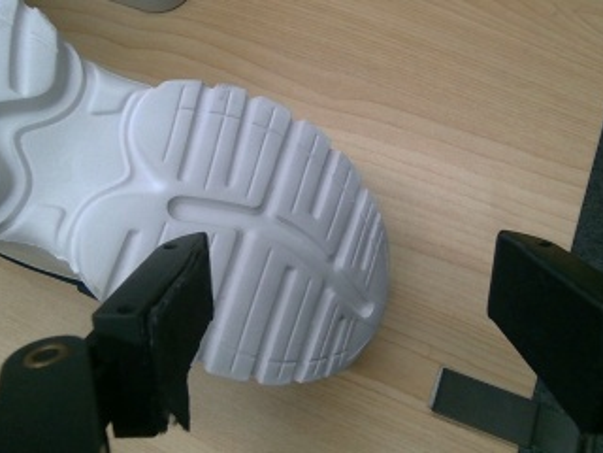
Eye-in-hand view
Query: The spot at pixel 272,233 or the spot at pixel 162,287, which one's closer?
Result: Pretty sure it's the spot at pixel 162,287.
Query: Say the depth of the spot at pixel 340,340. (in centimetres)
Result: The spot at pixel 340,340 sits about 16.0 cm away.
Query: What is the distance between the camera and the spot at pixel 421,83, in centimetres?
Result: Roughly 23.6 cm.
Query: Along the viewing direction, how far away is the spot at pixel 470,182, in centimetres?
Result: Looks like 21.7 cm.
